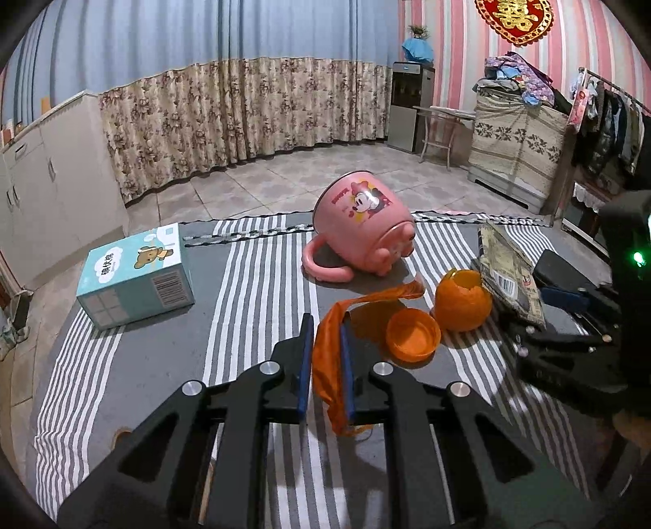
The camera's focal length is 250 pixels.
How far is the orange lid @ (413,335) from where the picture was taken?
Around 164 mm
How far is the teal box @ (136,277) from where the picture was taken?
Around 152 mm
How far is the orange peel shell @ (462,301) from where the picture was taken?
Around 153 mm
How far is the orange plastic wrapper @ (328,366) from where the picture was taken?
Around 99 mm
How far is the pink cartoon mug @ (362,224) from where the picture was taken?
Around 189 mm
